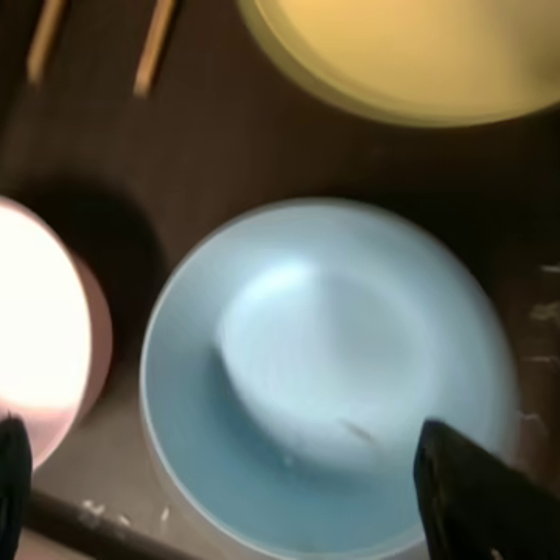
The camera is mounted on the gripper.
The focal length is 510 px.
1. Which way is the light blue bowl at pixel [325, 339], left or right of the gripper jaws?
right
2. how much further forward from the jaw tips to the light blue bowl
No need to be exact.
11 centimeters
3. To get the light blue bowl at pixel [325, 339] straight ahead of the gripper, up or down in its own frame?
down
